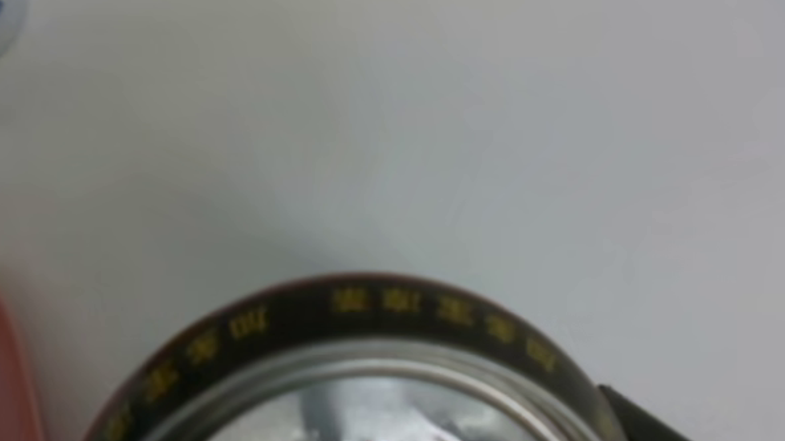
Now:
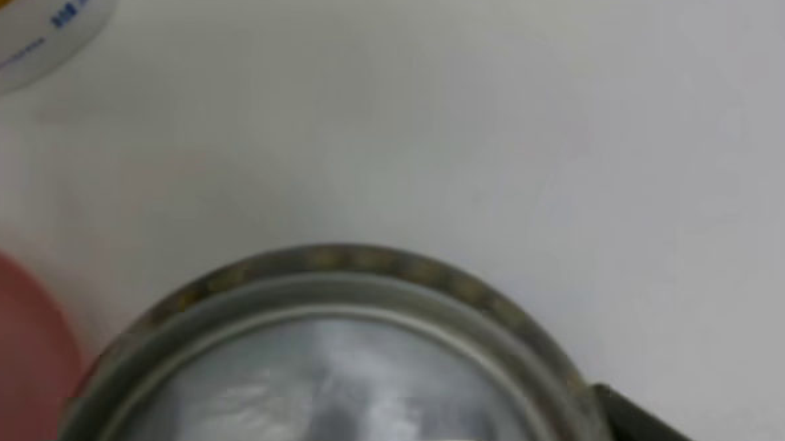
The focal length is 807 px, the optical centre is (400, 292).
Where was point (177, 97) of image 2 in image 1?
[105, 108]
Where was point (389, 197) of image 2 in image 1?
[299, 186]
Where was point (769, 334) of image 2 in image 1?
[620, 282]
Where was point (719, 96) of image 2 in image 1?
[572, 85]
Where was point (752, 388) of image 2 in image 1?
[607, 328]
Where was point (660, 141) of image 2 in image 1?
[525, 126]
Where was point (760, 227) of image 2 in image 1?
[609, 194]
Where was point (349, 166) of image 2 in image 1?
[262, 161]
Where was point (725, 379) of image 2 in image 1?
[586, 322]
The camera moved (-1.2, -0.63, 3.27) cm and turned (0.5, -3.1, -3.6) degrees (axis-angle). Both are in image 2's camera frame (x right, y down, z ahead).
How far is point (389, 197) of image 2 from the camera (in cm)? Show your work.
In image 1: (299, 186)
Lens distortion: small
Corrected for the turn = (299, 186) rotated by (-0.5, 3.1, 3.6) degrees = (350, 189)
Parallax in x = 350 - 389 = -39 px
Pixels from centre = 350 - 400 = -50 px
Depth = (focal length × move right - pixels from centre × move ahead) / parallax = (807 × (-1.2) - (-50) × 3.27) / (-39) = (-968.4 - (-163.5)) / (-39) = -804.9 / (-39) = 20.6 cm
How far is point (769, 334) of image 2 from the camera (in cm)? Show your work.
In image 1: (620, 282)
Lens distortion: small
Corrected for the turn = (620, 282) rotated by (-0.5, 3.1, 3.6) degrees = (668, 304)
Parallax in x = 668 - 769 = -101 px
Pixels from centre = 668 - 400 = 268 px
Depth = (focal length × move right - pixels from centre × move ahead) / parallax = (807 × (-1.2) - 268 × 3.27) / (-101) = (-968.4 - 876.36) / (-101) = -1844.76 / (-101) = 18.3 cm
